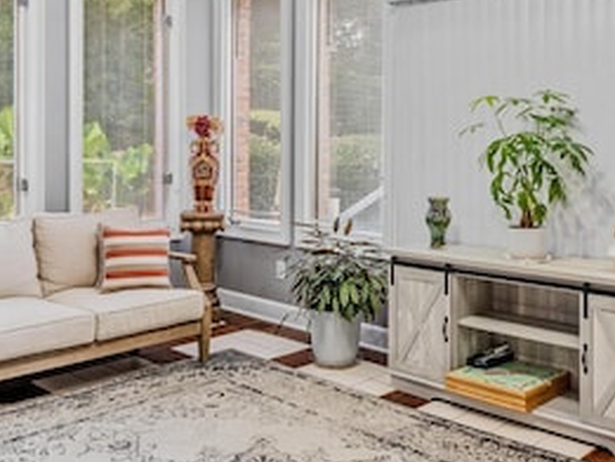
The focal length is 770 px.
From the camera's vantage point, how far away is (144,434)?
139 inches

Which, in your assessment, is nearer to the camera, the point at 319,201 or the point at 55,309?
the point at 55,309

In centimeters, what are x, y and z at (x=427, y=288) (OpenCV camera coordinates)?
(62, 28, 394)

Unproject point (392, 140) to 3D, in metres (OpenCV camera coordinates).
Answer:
(0.50, -0.54, 4.49)

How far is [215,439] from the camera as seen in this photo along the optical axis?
347 cm

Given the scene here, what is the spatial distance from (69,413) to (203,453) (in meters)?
0.85

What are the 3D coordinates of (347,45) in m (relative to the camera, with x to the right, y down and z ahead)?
(0.27, -1.22, 4.97)

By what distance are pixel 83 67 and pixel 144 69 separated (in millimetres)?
490

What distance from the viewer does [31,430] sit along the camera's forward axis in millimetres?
3625

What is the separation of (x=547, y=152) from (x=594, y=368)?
1063 mm

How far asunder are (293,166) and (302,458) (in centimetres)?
249

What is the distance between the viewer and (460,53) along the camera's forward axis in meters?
4.08

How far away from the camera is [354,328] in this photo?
4.51 m

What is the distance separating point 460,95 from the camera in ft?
13.5

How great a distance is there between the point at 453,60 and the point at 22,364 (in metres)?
2.67

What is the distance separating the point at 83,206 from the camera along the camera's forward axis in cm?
529

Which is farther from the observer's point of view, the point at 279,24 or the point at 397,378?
the point at 279,24

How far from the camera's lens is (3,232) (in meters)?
4.43

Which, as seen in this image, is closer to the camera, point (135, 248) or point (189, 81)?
point (135, 248)

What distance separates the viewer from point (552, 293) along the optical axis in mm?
3822

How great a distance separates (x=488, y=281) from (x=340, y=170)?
151cm
